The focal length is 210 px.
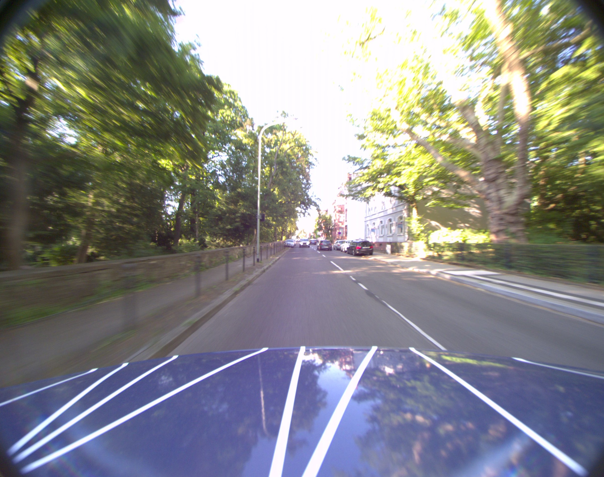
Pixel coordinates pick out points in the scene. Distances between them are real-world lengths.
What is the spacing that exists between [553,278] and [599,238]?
683 inches

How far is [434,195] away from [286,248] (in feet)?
69.0

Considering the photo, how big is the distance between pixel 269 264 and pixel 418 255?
11.2 meters

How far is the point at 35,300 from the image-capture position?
11.8 ft

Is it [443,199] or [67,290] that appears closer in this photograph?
[67,290]

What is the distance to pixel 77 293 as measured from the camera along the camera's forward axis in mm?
4250

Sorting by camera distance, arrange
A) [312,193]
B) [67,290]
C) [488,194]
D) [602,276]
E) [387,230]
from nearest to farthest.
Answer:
[67,290] → [602,276] → [488,194] → [387,230] → [312,193]

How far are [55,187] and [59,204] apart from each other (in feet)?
5.33

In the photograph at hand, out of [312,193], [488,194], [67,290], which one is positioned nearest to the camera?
[67,290]

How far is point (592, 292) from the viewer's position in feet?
18.9

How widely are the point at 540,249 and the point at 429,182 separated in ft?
30.2

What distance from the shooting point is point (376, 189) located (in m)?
20.1

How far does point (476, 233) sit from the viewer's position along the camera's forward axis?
55.5ft

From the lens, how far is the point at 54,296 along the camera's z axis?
3.88m

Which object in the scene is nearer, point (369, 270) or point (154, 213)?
point (369, 270)

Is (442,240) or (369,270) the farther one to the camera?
(442,240)

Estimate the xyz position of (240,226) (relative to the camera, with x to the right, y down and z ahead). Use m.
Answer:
(-4.93, -1.10, 16.74)

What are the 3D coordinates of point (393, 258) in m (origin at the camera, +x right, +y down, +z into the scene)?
(7.14, 1.36, 16.75)

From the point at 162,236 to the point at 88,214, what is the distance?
24063 millimetres

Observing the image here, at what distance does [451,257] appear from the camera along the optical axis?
12.0 metres

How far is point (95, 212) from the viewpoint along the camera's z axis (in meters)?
15.3

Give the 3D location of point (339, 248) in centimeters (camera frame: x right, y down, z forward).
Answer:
(508, 104, 2928)

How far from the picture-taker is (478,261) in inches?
399
